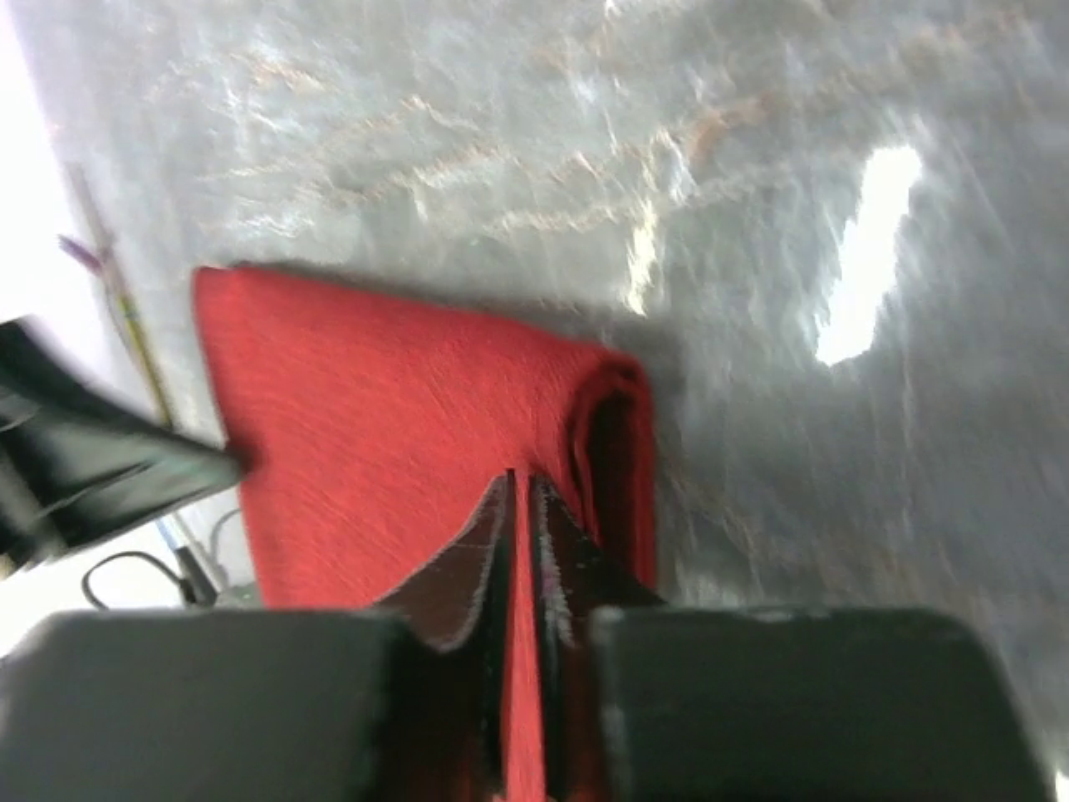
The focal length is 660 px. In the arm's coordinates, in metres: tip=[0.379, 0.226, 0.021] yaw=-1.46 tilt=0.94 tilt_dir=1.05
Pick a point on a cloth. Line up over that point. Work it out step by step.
Cloth: at (376, 410)
Spot straight below the gripper: (528, 491)
Gap right in the image ≈ -0.075 m
Gap up in the image ≈ -0.003 m
Image right, in the arm's axes = (cos(yaw), sin(yaw)) = (cos(-1.46), sin(-1.46)) = (0.111, -0.994)
Image up, in the arm's axes = (-sin(yaw), cos(yaw)) = (0.994, 0.111)
Move = gap right × image right + gap up × image up = -0.075 × (0.111, -0.994) + (-0.003) × (0.994, 0.111) = (-0.011, 0.074) m
Target = tip + move = (0.379, 0.226) + (-0.011, 0.074) = (0.368, 0.300) m
Length of the move = √((-0.011)² + 0.074²) = 0.075 m
Lined up before the move (within 0.02 m)? 0.075 ≥ 0.02, so no
